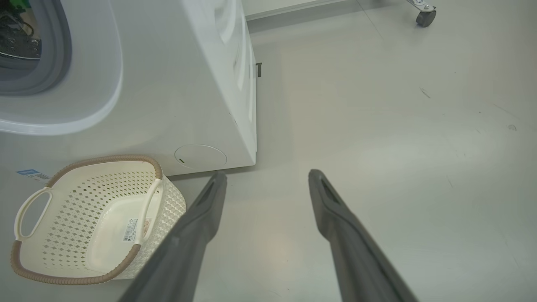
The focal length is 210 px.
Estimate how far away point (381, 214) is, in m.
0.402
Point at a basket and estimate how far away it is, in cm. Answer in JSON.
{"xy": [104, 159], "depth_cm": 42.0}
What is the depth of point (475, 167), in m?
0.418
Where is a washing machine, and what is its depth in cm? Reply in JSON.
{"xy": [202, 84], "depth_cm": 28.7}
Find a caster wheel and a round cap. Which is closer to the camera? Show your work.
Caster wheel: pixel (423, 16), depth ≈ 66.8 cm
Round cap: pixel (201, 156), depth ≈ 44.8 cm
Compare the depths: 44.8 < 66.8
Closer: round cap
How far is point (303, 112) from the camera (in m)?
0.580
